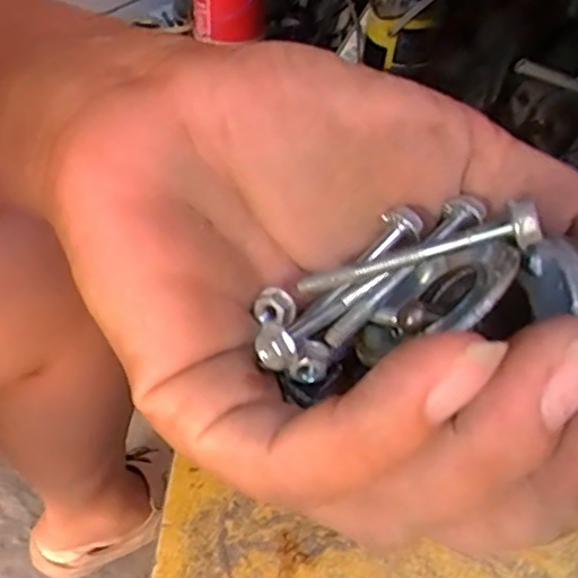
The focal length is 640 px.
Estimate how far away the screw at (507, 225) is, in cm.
11.6
